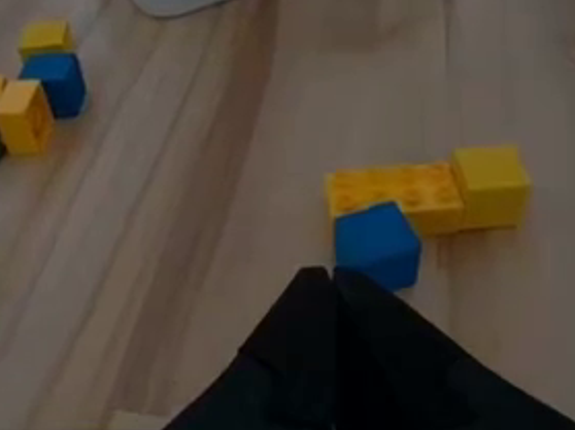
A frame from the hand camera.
Question: If the square yellow-orange brick at pixel (491, 177) were nudged slightly to the right in the image, would the gap between it and the blue block at pixel (378, 243) in the photo shrink?
A: yes
B: no
Answer: B

Question: Which is horizontally closer to the image's right edge, the square yellow-orange brick at pixel (491, 177) or the blue block at pixel (378, 243)?
A: the square yellow-orange brick
B: the blue block
Answer: A

Question: If the image is read out row by row starting from the top, is the blue block at pixel (378, 243) reached before the square yellow-orange brick at pixel (491, 177)?
A: yes
B: no
Answer: B

